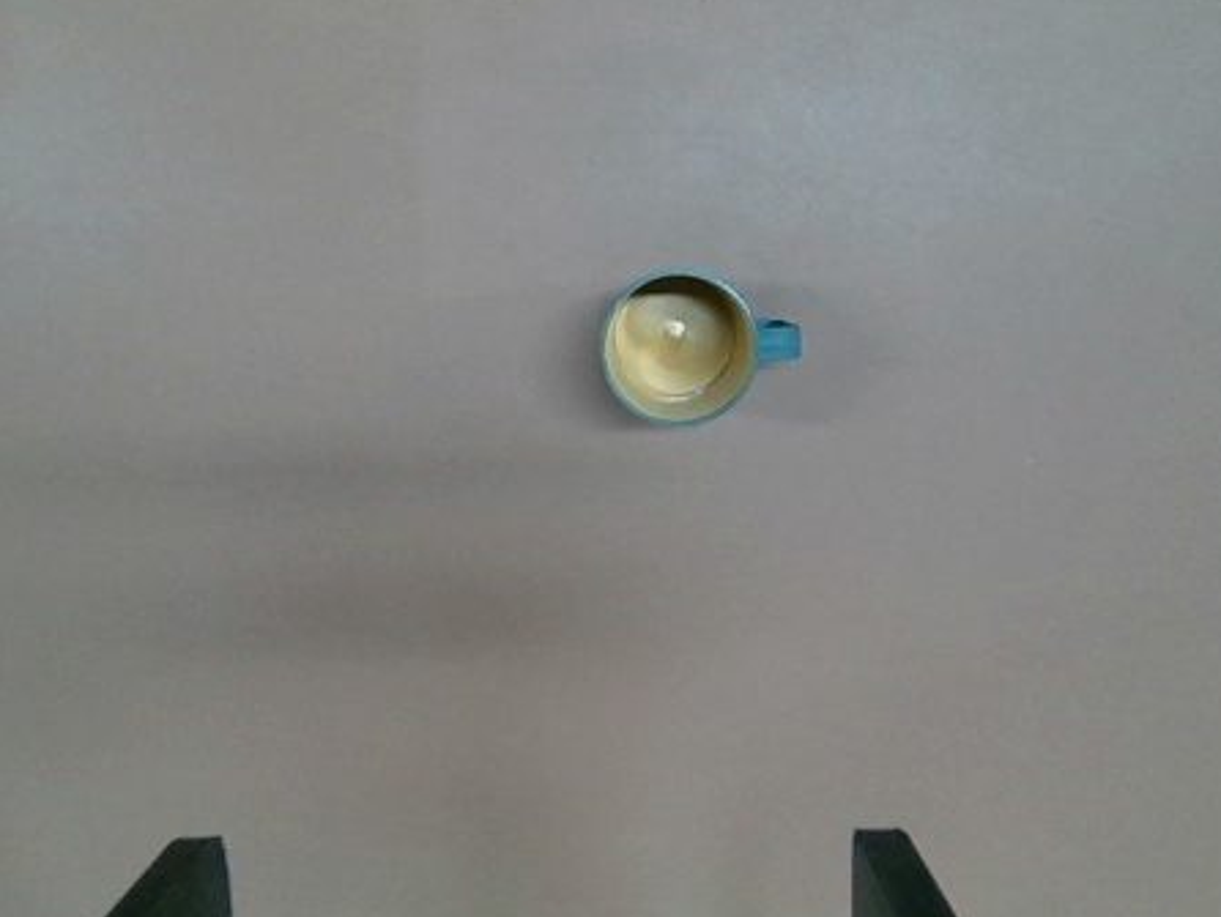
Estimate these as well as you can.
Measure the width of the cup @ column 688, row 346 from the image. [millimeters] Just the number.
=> 92
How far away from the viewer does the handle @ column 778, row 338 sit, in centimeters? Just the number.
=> 61.4
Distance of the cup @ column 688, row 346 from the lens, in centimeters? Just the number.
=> 63.3
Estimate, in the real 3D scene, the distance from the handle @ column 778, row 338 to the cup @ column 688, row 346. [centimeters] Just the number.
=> 5.4
